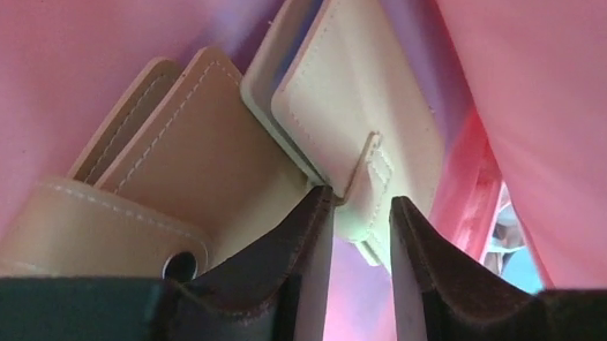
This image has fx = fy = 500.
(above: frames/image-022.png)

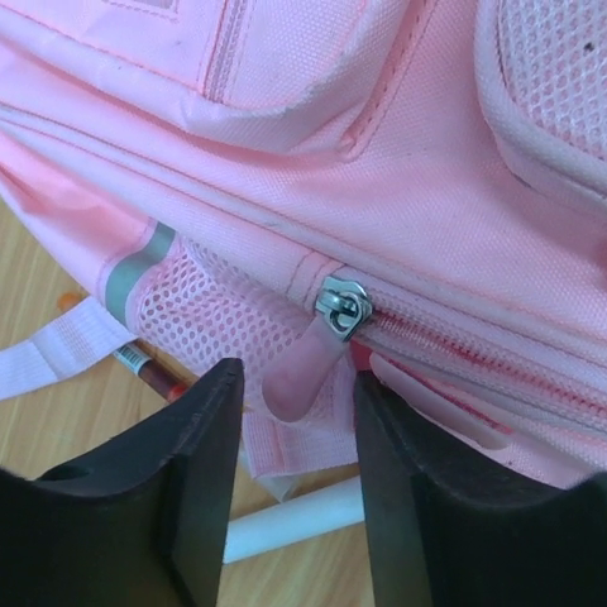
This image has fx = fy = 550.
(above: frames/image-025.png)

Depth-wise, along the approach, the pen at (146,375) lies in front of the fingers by 0.05 meters.
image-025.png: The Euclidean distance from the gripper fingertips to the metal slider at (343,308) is 0.04 meters.
